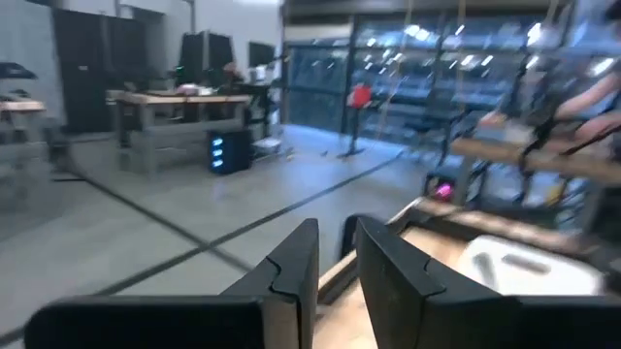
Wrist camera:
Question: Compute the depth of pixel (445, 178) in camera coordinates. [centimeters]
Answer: 236

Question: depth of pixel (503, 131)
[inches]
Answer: 73

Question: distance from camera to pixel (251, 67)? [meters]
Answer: 4.21

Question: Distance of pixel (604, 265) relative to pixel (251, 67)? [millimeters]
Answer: 4235

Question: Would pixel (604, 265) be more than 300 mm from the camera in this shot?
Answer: yep

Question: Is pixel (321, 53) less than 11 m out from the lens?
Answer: yep

